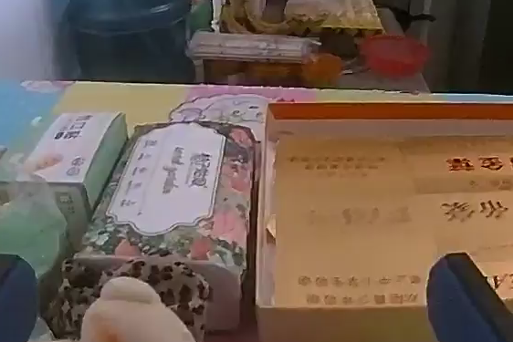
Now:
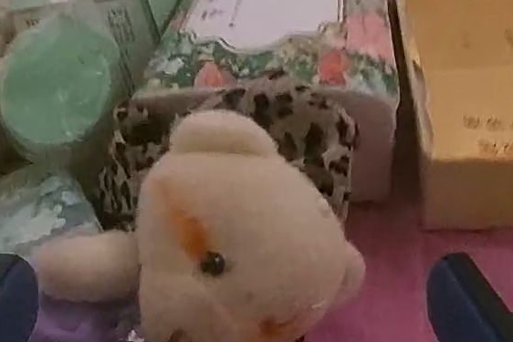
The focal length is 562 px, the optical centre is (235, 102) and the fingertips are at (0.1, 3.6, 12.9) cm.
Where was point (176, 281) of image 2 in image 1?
out of view
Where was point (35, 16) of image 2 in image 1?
[6, 191]
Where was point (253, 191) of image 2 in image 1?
[146, 322]
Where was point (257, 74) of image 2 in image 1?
[153, 251]
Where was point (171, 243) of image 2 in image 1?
out of view
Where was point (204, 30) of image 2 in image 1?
[121, 215]
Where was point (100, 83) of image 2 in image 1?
[53, 246]
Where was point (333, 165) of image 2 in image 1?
[194, 310]
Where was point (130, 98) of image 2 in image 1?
[72, 258]
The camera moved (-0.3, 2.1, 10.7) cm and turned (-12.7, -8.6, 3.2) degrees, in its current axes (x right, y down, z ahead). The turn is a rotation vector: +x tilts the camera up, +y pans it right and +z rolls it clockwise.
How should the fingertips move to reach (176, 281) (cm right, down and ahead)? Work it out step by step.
Same point in image 1: out of view, so can't triangulate
Depth ≈ 11.6 cm
Right of the camera ≈ -1.3 cm
Down from the camera ≈ 3.9 cm
Offset = (right, down, depth) - fingertips = (-1.3, 3.9, 11.6) - (0.1, 3.6, 12.9) = (-1.4, 0.3, -1.3) cm
Between the fingers? yes
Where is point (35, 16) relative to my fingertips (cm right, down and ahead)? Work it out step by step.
Same point in image 1: (6, 191)
Lens distortion: too large to triangulate
Depth ≈ 22.1 cm
Right of the camera ≈ -8.3 cm
Down from the camera ≈ -3.6 cm
Offset = (right, down, depth) - fingertips = (-8.3, -3.6, 22.1) - (0.1, 3.6, 12.9) = (-8.4, -7.2, 9.2) cm
Between the fingers? no
